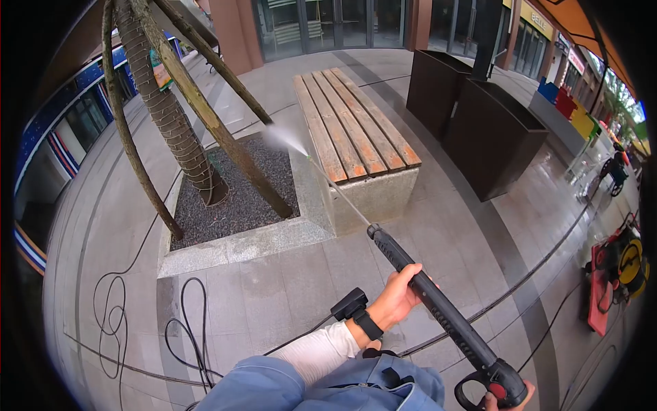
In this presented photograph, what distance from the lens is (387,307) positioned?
0.320 m

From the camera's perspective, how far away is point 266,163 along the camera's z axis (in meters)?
1.959

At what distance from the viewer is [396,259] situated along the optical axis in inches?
15.49

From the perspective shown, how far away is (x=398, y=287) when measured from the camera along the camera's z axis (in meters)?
0.330

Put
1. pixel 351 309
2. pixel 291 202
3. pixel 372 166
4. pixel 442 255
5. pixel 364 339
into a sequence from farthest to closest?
pixel 291 202, pixel 442 255, pixel 372 166, pixel 351 309, pixel 364 339

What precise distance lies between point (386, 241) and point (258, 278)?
116.0 centimetres

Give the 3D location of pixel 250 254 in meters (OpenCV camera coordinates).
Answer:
(-0.612, 0.316, 1.395)

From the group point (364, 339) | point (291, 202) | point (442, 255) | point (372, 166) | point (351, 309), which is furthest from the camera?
point (291, 202)

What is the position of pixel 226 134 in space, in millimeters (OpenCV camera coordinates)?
(-608, -413, 996)

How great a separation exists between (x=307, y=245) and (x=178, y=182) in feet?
5.579

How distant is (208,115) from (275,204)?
77.7 cm

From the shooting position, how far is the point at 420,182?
66.63 inches

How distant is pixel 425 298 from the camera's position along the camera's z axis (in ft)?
1.047

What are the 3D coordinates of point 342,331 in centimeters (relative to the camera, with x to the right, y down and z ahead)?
(0.9, 19.9, 30.3)

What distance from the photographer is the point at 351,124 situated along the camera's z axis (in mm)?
1231

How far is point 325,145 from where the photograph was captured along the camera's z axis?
44.40 inches

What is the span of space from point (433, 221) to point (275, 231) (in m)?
1.183

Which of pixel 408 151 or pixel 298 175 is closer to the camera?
pixel 408 151

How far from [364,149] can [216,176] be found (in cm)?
123.4

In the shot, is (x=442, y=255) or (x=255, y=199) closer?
(x=442, y=255)

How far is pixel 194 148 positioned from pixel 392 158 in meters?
1.370

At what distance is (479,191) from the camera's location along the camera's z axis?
1637 millimetres

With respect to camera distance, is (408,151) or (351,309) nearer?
(351,309)
